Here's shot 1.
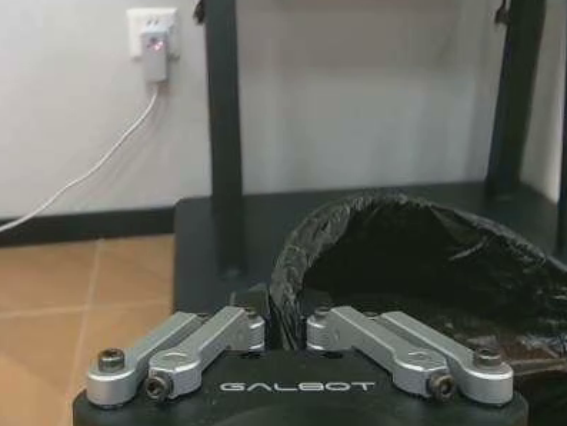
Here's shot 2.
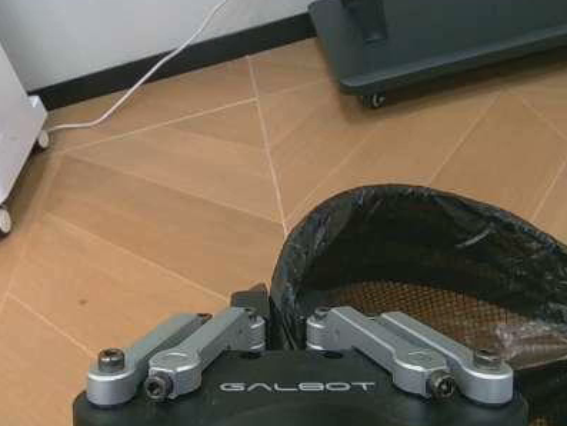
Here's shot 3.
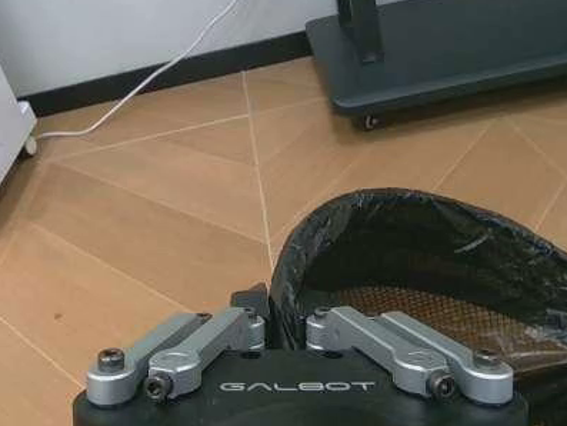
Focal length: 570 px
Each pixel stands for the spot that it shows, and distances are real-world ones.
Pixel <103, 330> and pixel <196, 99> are 63.4 centimeters apart.
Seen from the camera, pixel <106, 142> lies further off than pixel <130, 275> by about 34.2 centimeters.
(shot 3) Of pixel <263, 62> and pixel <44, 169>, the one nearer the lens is pixel <44, 169>.
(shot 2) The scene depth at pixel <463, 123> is 85.3 centimeters.
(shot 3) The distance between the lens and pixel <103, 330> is 67.1 centimeters.
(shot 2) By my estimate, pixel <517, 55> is 85.3 centimeters from the camera.
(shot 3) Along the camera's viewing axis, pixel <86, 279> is 75.5 centimeters out.
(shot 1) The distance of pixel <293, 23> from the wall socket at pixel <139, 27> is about 27.4 centimeters.
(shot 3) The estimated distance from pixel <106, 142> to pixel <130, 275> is 43.3 centimeters.
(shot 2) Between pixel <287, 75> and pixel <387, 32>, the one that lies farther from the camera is pixel <287, 75>.
